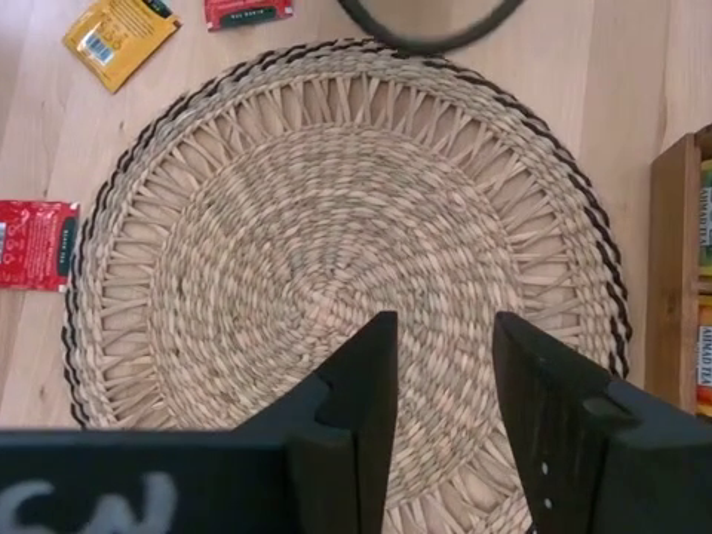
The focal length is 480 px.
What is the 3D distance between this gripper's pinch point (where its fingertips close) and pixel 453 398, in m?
0.20

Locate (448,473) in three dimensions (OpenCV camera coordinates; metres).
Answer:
(0.057, 0.127, 0.290)

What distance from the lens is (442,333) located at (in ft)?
0.98

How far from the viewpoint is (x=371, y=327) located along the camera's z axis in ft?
0.33

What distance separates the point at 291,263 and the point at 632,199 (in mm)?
225

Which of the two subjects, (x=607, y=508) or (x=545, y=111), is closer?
(x=607, y=508)

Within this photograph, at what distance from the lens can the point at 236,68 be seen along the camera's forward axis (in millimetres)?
355

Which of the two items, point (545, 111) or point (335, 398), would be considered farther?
point (545, 111)

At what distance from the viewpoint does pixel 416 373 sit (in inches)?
11.85

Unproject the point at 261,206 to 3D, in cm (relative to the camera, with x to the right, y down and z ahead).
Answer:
(-6.4, -4.2, 33.6)

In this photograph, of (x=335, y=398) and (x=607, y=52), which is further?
(x=607, y=52)

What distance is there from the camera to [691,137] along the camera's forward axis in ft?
0.79

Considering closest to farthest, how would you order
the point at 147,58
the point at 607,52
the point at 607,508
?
the point at 607,508 < the point at 607,52 < the point at 147,58

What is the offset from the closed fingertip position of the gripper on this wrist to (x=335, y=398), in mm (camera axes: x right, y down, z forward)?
(-22, 1, -40)

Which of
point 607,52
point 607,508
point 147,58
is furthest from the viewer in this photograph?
point 147,58

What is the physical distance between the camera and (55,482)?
0.118ft

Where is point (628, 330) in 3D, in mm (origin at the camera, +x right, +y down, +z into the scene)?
(166, 38, 279)

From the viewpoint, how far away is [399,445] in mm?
298

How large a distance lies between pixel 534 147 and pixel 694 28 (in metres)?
0.13

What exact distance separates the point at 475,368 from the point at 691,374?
0.12 metres

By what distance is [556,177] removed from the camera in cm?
29.7

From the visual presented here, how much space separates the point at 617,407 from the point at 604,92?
301mm

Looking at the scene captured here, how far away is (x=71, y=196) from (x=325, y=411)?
37.9cm

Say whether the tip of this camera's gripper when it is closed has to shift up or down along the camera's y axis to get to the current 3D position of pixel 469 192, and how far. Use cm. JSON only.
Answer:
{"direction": "up", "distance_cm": 6.7}

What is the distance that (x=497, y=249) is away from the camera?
0.982 ft

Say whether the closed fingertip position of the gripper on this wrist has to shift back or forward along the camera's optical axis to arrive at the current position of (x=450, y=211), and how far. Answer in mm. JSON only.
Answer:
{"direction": "forward", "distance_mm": 200}

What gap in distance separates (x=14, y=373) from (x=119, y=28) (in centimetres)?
26.9
